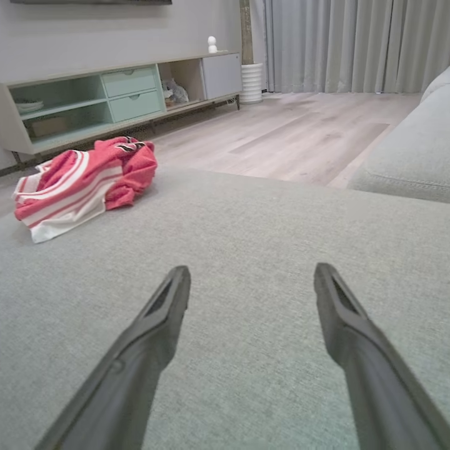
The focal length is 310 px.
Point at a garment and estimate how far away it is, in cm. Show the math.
Position in the image: (90, 182)
Edge pixels: (14, 213), (153, 154)
Apparent size = √((153 - 14)² + (213 - 154)²) = 151 px
True size ≈ 18.0 cm
Depth = focal length · true size / apparent size = 310 · 18.0 / 151 = 37.0 cm
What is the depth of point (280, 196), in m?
0.379
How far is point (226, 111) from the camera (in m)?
2.936
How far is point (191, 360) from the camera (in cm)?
18.8
